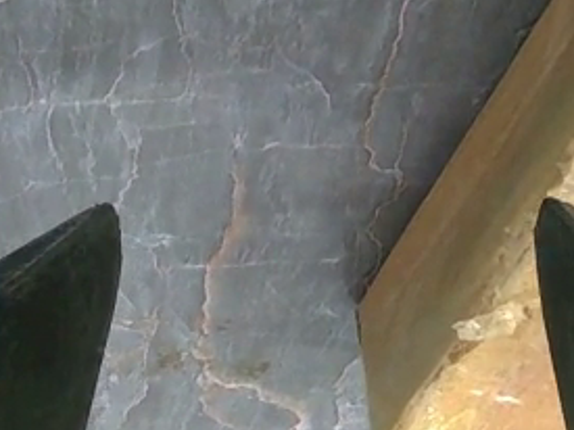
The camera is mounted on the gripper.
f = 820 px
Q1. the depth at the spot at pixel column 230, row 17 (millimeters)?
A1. 178 mm

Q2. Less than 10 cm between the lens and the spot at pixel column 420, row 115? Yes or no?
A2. no

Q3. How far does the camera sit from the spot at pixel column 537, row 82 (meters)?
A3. 0.173 m

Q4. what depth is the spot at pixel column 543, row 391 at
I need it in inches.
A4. 7.7 in

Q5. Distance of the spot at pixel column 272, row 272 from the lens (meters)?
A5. 0.231 m

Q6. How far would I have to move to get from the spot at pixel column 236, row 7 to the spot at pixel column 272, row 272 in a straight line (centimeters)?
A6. 8.2 cm

